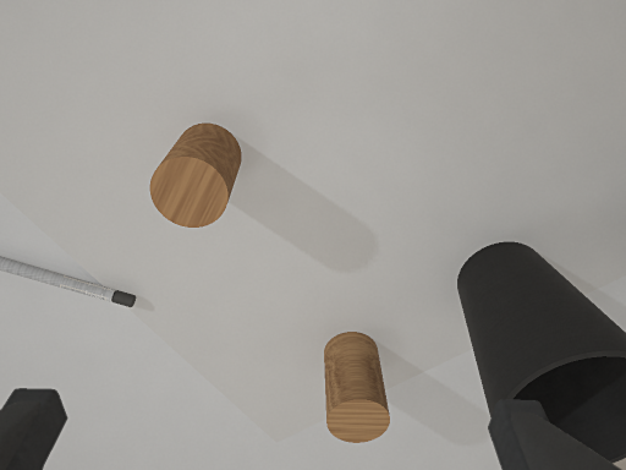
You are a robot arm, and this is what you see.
The camera depth at the pen at (66,282) is 11.6 in.
Comparing the cylinder at (197,176) with the surface at (162,300), the object at greater depth is the surface at (162,300).
From the lens, the surface at (58,245) is about 11.5 in away.
The camera depth at the cup at (544,335) is 8.3 in.
In the depth comparison of the surface at (158,107) and the surface at (547,335), the closer one is the surface at (547,335).
As far as I can tell, the surface at (130,258) is 11.7 in from the camera.
